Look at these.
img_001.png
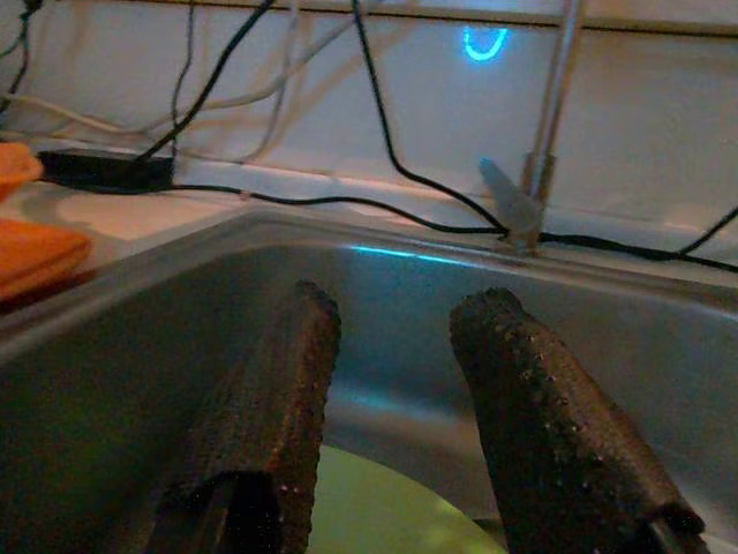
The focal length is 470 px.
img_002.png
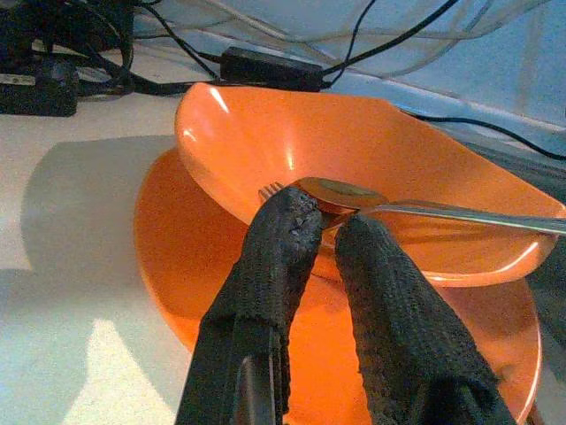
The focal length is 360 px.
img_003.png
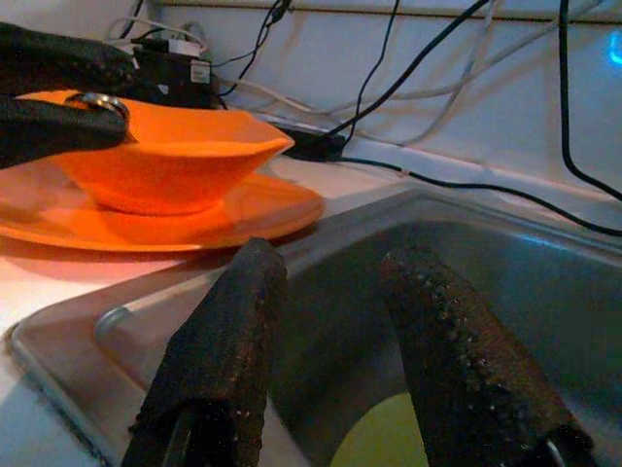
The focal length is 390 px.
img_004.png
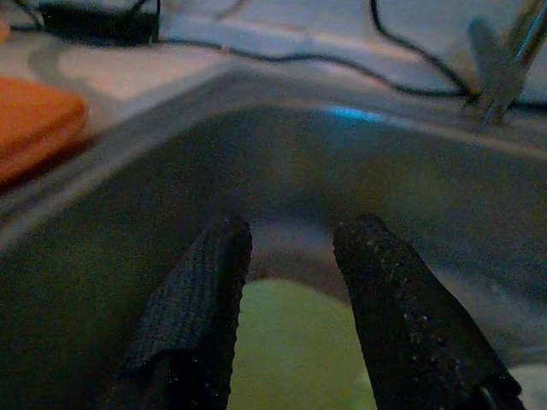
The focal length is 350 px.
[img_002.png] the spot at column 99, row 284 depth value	167mm
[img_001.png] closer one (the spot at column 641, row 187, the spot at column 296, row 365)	the spot at column 296, row 365
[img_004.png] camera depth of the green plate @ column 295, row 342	285mm
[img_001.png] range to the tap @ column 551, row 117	394mm
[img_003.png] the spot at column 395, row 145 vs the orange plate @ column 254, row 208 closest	the orange plate @ column 254, row 208
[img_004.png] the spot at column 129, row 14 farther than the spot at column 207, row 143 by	136mm
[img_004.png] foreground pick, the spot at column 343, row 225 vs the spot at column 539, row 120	the spot at column 343, row 225
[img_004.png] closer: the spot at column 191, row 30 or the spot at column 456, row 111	the spot at column 456, row 111
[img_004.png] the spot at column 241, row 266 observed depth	83mm
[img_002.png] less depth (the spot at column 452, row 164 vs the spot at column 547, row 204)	the spot at column 547, row 204
